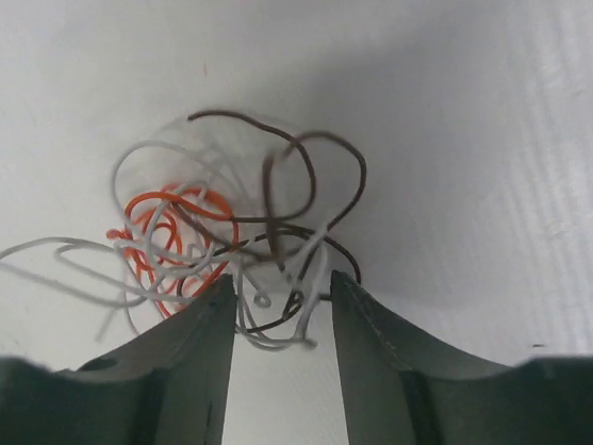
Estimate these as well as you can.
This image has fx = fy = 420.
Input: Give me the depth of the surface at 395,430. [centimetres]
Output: 6.4 centimetres.
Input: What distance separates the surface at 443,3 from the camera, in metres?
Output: 0.110 metres.
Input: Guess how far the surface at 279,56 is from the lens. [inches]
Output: 5.0 inches.
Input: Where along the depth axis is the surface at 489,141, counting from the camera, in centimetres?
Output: 12.0 centimetres.
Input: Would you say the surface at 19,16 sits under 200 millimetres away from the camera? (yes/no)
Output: Yes.
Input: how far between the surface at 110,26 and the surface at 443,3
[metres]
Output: 0.107 metres.
